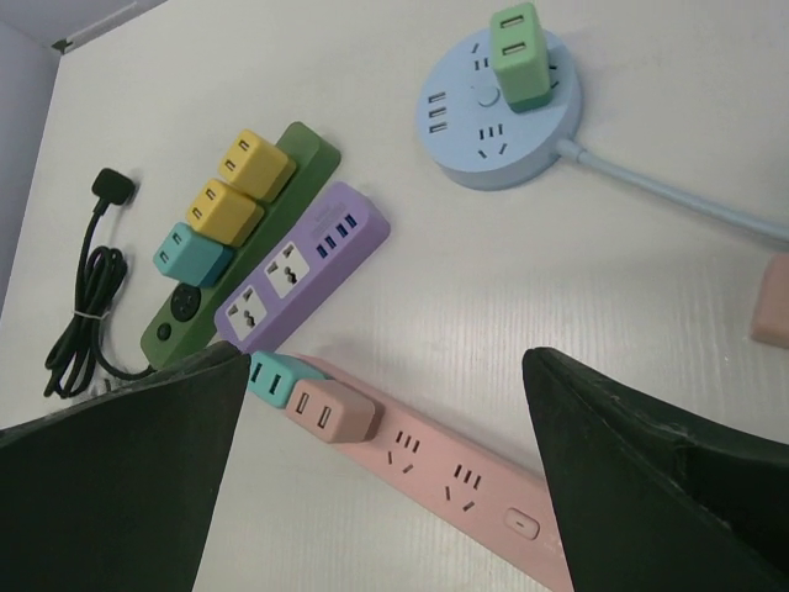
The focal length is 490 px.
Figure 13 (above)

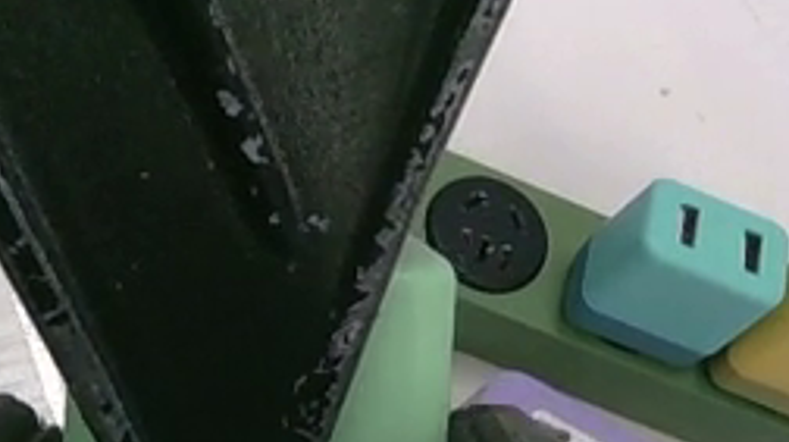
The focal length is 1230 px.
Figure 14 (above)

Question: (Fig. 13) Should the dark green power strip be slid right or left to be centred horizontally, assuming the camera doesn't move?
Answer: right

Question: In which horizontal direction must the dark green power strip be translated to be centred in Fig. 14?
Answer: left

